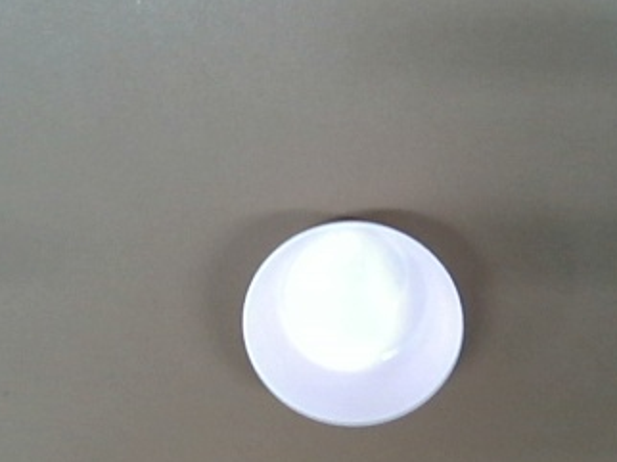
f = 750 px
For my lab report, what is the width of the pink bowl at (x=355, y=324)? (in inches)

roughly 4.7 in

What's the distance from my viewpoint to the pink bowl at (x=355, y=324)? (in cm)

roughly 43.9 cm

